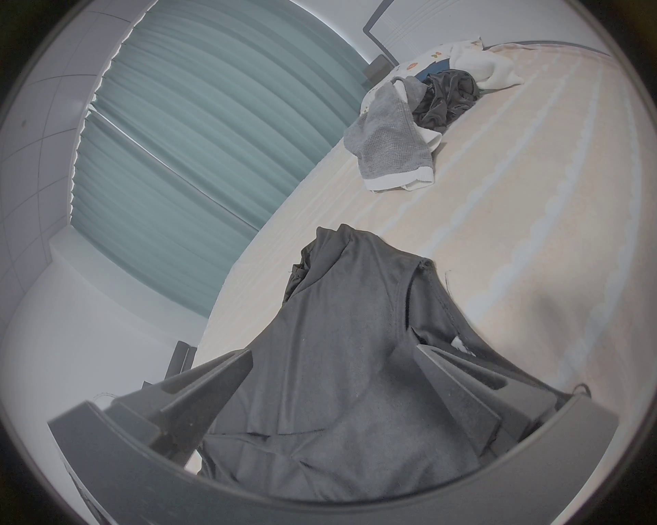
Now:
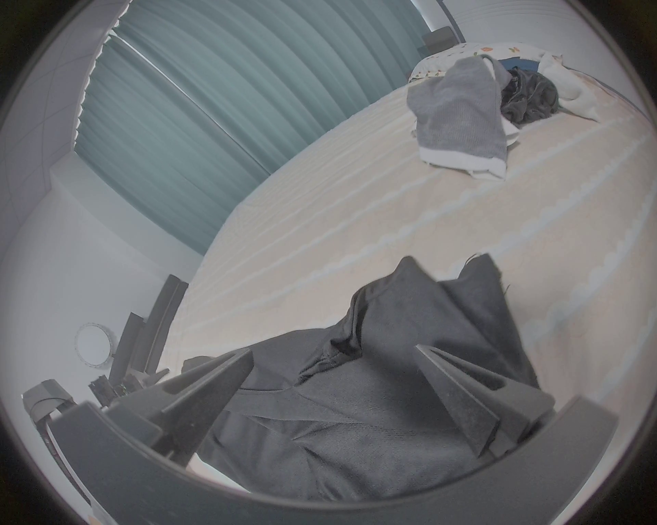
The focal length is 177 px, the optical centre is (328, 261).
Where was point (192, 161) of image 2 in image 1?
[186, 229]
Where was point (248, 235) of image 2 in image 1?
[245, 289]
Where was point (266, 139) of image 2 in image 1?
[249, 200]
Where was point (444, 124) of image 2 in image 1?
[374, 155]
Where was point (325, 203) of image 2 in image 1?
[301, 247]
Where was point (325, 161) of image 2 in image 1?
[300, 210]
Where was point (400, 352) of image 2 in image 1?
[362, 352]
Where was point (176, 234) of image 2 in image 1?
[179, 301]
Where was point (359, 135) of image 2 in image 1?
[324, 180]
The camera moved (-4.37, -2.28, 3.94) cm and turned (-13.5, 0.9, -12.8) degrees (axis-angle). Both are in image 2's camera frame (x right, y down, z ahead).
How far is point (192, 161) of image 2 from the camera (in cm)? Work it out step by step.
In image 1: (186, 229)
Lens distortion: too large to triangulate
Depth ≈ 121.2 cm
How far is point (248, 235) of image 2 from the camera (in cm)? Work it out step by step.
In image 1: (245, 289)
Lens distortion: small
Corrected for the turn = (245, 289) rotated by (13.5, -0.9, 12.8) degrees = (242, 228)
Parallax in y = 228 - 235 = -7 px, too small to triangulate
Depth ≈ 59.5 cm
